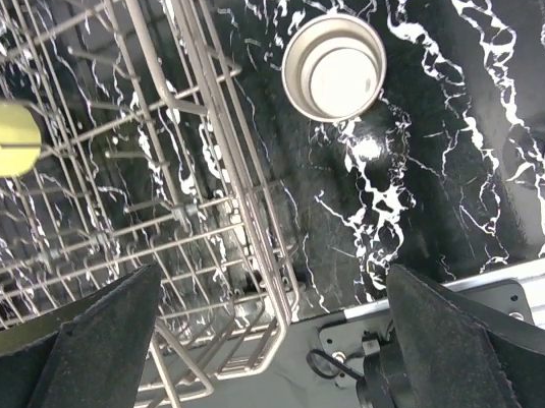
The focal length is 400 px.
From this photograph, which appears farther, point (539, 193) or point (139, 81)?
point (139, 81)

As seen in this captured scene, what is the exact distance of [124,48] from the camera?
0.430 metres

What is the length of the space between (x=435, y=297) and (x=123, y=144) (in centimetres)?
41.8

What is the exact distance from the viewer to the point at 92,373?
9.3cm

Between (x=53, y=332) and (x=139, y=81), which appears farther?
(x=139, y=81)

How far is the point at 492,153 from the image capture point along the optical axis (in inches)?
13.95

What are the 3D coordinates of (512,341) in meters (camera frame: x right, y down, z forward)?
(0.047, 0.027, 0.075)

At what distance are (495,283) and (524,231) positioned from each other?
54 mm

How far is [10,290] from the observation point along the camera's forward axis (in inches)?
21.04

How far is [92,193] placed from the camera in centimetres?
47.6

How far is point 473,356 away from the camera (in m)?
0.083

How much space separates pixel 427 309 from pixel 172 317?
0.411 metres

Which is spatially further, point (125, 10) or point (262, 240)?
point (125, 10)

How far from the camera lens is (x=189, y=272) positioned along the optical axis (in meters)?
0.452

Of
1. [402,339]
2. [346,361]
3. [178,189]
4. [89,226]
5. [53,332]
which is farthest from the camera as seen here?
[89,226]

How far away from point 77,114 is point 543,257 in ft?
1.662

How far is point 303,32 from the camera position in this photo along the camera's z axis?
0.302 meters

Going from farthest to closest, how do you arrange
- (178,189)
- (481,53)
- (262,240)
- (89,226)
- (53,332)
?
1. (89,226)
2. (178,189)
3. (481,53)
4. (262,240)
5. (53,332)

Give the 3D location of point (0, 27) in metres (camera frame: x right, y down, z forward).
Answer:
(-0.318, -0.206, 0.475)

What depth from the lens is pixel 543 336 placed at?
0.259ft

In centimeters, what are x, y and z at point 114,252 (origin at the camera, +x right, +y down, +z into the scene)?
(-19.0, 5.9, 47.9)

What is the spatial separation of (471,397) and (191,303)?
409 millimetres

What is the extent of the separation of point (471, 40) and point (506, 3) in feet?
0.122
